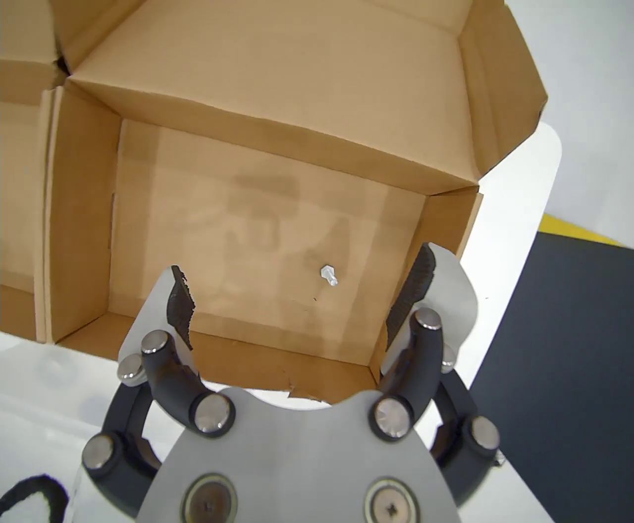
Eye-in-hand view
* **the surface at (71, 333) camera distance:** 0.214 meters
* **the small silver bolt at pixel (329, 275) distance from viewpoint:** 0.244 meters
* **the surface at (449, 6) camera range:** 0.225 meters
